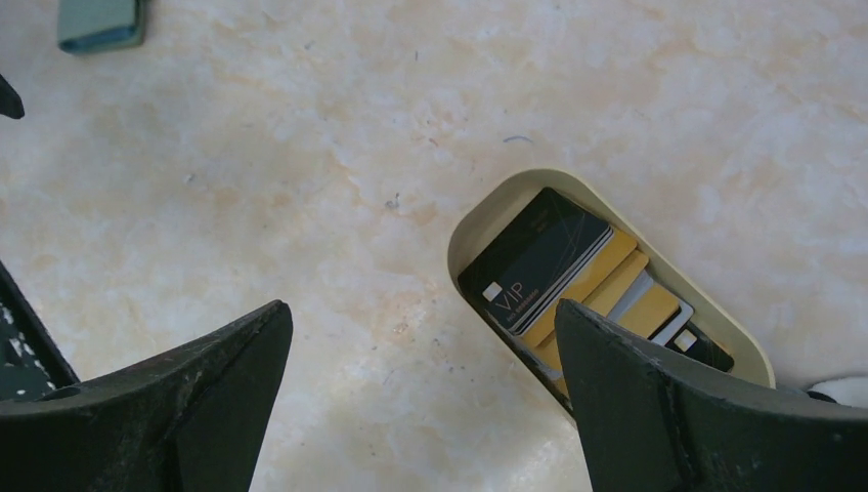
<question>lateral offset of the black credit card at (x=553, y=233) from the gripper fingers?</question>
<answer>Right by 77 millimetres.</answer>
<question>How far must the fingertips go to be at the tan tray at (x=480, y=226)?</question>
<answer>Approx. 143 millimetres.</answer>
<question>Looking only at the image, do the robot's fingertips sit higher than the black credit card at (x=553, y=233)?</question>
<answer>No.</answer>
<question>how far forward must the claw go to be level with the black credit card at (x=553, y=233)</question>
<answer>Approx. 102 millimetres.</answer>
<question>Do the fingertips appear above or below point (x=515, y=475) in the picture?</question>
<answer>Above.</answer>
